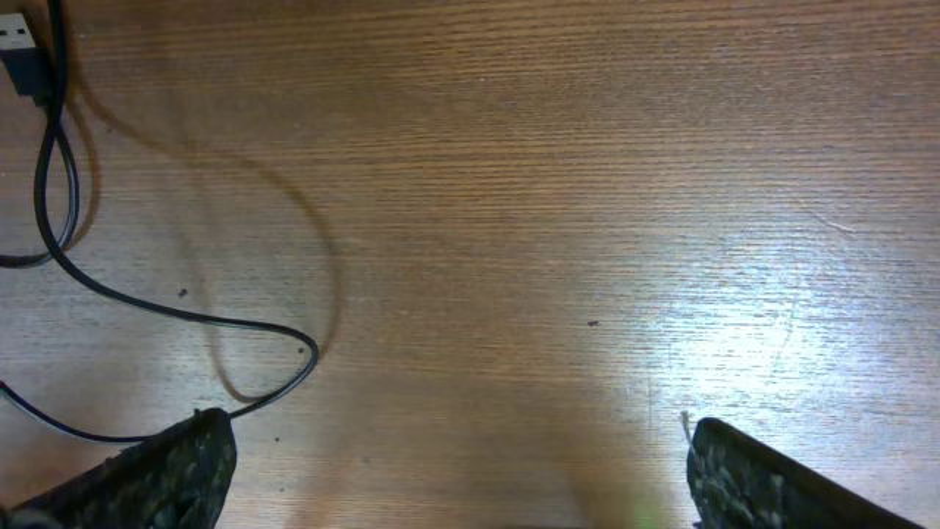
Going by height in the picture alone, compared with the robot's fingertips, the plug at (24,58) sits higher.
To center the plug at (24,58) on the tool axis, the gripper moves 0.181 m to the left and 0.067 m up.
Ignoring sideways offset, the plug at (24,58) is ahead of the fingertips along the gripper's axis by 0.138 m.
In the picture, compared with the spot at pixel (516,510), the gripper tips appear higher.
